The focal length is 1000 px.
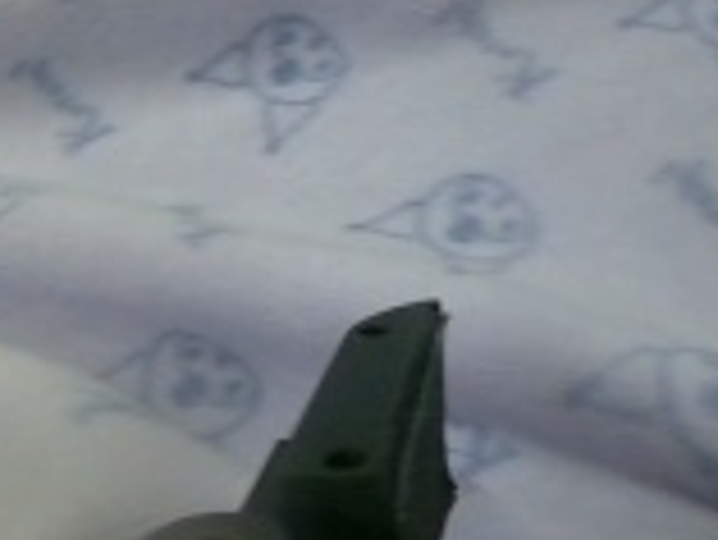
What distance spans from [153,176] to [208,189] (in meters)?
0.013

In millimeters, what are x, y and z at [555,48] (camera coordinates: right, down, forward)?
(35, -40, 176)

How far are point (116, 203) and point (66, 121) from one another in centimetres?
3.1

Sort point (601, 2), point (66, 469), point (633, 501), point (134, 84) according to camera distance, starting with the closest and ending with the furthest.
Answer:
point (633, 501), point (66, 469), point (601, 2), point (134, 84)

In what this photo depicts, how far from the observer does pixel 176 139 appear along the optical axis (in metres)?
0.198

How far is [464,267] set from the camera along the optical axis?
0.158 meters

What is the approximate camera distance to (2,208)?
0.192 metres

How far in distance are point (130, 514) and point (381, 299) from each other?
4.7cm

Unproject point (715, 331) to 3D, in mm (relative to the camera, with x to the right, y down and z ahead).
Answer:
(49, 8, 132)

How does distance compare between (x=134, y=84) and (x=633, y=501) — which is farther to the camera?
(x=134, y=84)

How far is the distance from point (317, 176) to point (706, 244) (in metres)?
0.070

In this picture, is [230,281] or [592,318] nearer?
[592,318]

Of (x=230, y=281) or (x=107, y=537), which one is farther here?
(x=230, y=281)

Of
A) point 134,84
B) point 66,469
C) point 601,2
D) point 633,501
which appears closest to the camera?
point 633,501

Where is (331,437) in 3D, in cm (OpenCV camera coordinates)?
(-0.2, 1.3, 7.8)

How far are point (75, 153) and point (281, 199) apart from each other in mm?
48

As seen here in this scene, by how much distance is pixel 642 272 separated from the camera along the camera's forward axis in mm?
144

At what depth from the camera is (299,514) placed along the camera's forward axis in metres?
0.072

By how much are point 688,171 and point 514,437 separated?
54 mm

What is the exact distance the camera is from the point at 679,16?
169 millimetres

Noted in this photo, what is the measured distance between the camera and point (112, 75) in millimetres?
210

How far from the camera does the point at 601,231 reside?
0.154 m

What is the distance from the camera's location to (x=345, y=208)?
174 millimetres
